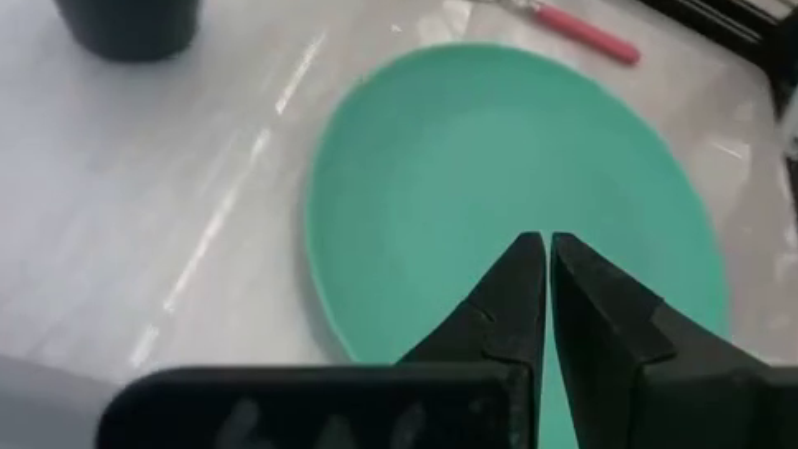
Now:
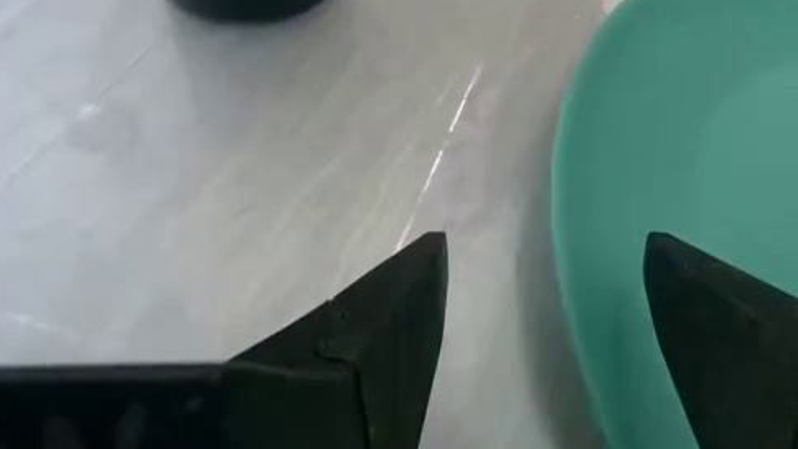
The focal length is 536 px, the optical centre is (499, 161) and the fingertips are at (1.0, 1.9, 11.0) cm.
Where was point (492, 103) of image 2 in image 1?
[293, 122]
